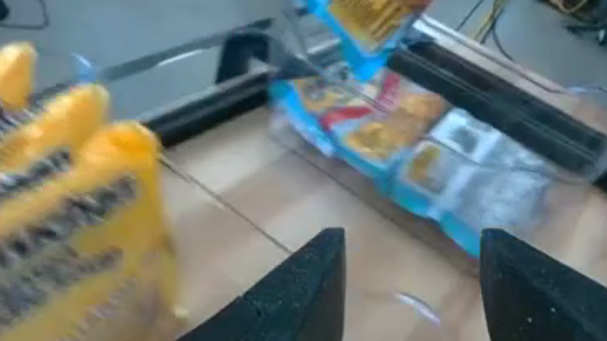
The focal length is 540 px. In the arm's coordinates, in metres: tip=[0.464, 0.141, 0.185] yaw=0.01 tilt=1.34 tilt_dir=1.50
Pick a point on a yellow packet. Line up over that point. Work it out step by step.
Yellow packet: at (38, 282)
Spot straight below the gripper: below the image
Offset right in the image: about -0.101 m
Offset up in the image: about 0.050 m
Image right, in the arm's axes = (cos(yaw), sin(yaw)) = (cos(0.01), sin(0.01)) = (1.000, 0.010)
Image up, in the arm's axes = (-sin(yaw), cos(yaw)) = (-0.010, 1.000)
Move = offset right * image right + offset up * image up = -0.101 * (1.000, 0.010) + 0.050 * (-0.010, 1.000) = (-0.102, 0.049) m
Target = tip + move = (0.464, 0.141) + (-0.102, 0.049) = (0.362, 0.190) m
Distance to move = sqrt((-0.102)^2 + 0.049^2) = 0.113 m
Lined up to begin with (within 0.02 m)? 0.113 >= 0.02, so no
